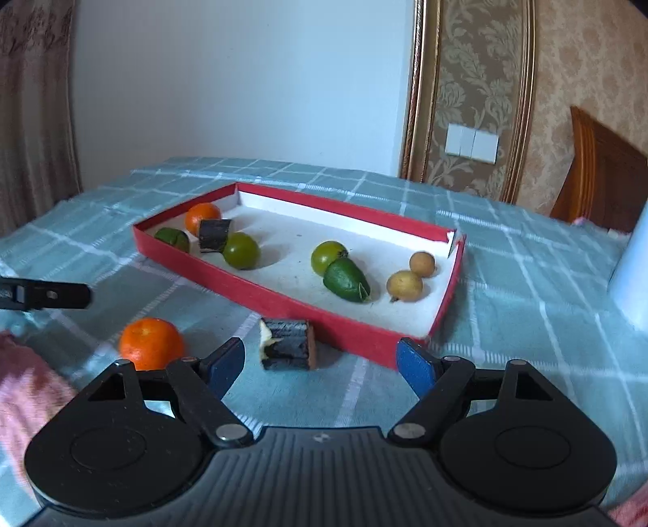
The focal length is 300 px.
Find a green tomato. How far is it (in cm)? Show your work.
Pixel: (327, 256)
Opposite edges: (312, 268), (340, 243)
Apparent span = √((340 − 312)² + (268 − 243)²) = 38 px
True span ≈ 3.3 cm
Depth = focal length × true span / apparent span = 300 × 3.3 / 38 = 26.1 cm
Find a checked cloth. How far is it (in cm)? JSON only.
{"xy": [527, 284], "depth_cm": 29.5}
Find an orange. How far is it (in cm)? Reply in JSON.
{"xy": [150, 342], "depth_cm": 15.7}
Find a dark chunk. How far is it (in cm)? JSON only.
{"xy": [288, 343], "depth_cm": 16.4}
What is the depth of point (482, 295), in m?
0.27
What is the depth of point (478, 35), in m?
0.57
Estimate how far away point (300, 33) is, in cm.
68.0
